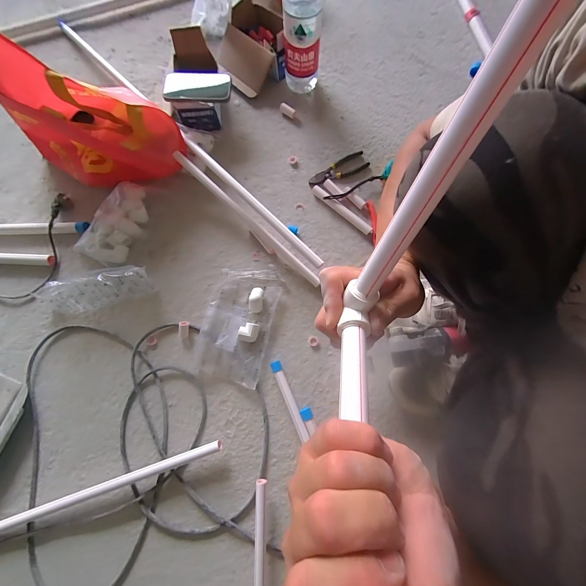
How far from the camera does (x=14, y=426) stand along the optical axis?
54.6cm

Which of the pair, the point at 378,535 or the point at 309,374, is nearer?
the point at 378,535

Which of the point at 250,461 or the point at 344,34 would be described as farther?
the point at 344,34

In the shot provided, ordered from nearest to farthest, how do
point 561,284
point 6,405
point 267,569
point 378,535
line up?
point 378,535 → point 561,284 → point 267,569 → point 6,405

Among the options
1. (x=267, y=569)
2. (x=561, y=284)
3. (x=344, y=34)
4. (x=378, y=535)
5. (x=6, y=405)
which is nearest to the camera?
(x=378, y=535)

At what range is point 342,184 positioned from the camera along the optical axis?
2.163 ft

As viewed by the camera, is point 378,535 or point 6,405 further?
point 6,405

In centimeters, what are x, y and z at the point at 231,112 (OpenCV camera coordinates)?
(-16.8, -49.3, 71.5)

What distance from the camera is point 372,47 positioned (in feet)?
2.48

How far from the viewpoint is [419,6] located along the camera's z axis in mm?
790

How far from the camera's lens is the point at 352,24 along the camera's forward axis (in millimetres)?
777

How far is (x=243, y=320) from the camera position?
0.60m

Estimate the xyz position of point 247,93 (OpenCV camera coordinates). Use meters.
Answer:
(-0.124, -0.545, 0.718)

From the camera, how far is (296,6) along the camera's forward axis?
1.849 feet

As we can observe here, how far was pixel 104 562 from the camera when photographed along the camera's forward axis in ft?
1.64

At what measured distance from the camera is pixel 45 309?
2.040 feet

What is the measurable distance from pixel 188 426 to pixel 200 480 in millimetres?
106

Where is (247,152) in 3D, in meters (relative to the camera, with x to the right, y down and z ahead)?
(-0.121, -0.376, 0.702)

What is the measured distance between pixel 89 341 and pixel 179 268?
0.26 m

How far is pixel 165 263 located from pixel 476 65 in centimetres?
99.5

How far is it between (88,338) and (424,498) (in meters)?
0.71

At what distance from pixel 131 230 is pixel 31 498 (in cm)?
59.7

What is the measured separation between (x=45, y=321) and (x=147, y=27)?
91.1 centimetres
